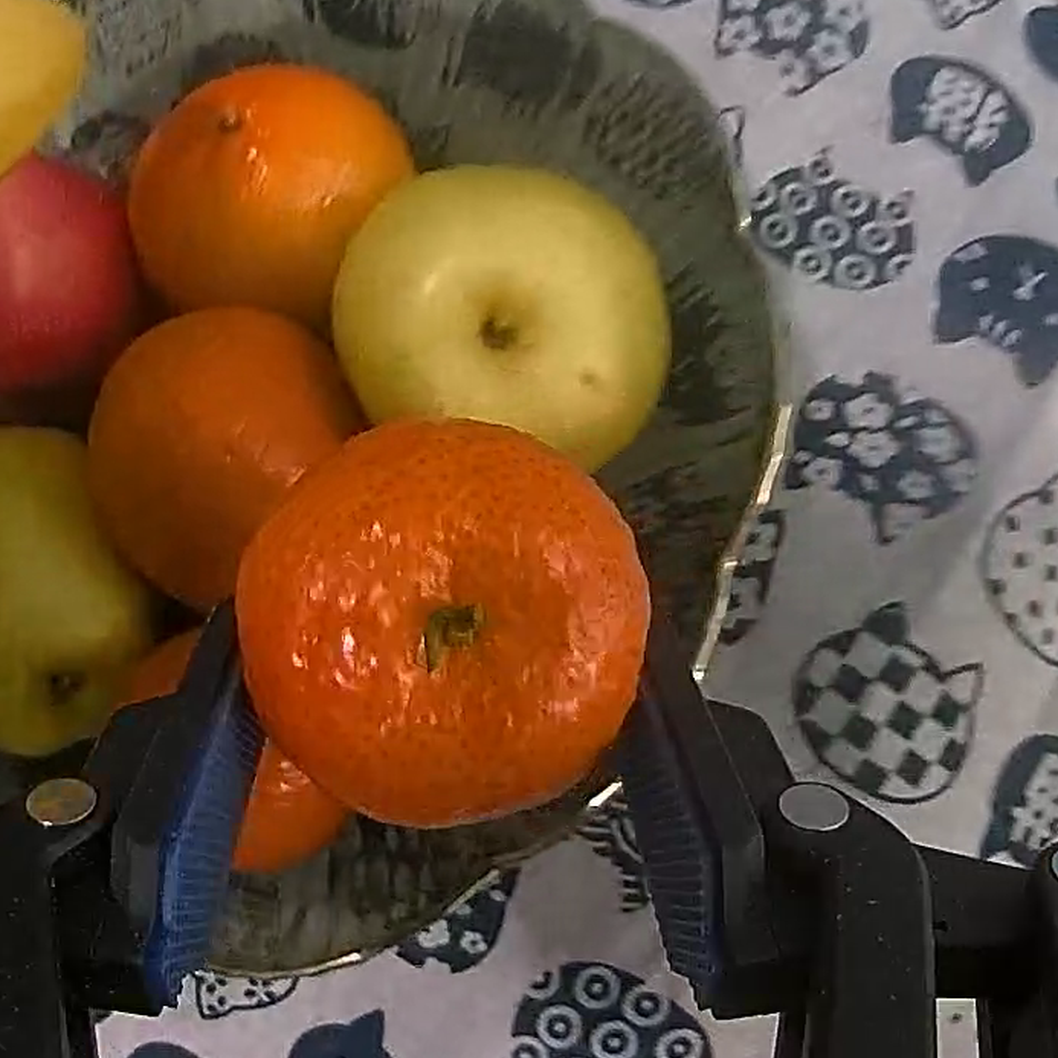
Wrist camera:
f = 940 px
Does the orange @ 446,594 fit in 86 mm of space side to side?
yes

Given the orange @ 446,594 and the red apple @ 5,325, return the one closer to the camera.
the orange

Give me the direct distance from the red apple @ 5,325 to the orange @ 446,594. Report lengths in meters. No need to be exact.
about 0.15 m

